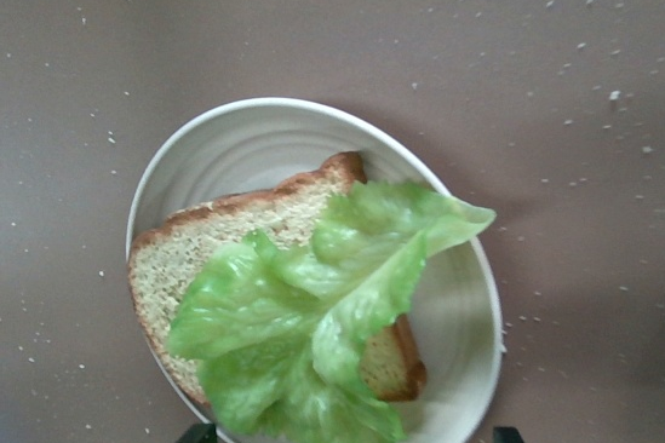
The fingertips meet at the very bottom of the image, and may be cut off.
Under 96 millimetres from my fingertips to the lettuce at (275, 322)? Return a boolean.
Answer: true
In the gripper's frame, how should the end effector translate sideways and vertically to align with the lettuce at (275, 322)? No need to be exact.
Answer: 35 millimetres left; 35 millimetres up
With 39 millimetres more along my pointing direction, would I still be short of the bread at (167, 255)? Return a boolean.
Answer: true
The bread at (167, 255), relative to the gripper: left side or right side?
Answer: left
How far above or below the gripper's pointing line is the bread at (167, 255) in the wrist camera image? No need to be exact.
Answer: 57 millimetres up
